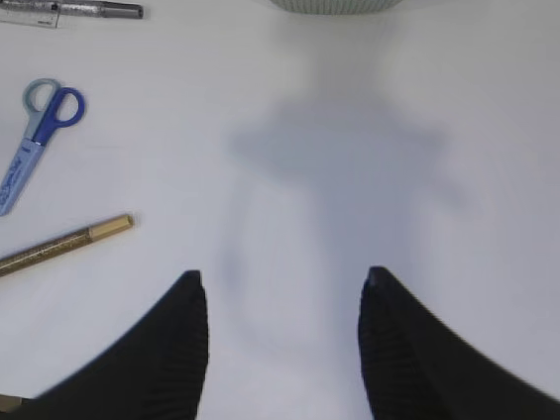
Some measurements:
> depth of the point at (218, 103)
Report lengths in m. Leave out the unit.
0.415
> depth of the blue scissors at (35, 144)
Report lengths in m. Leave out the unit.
0.414
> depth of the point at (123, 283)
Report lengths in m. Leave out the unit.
0.407
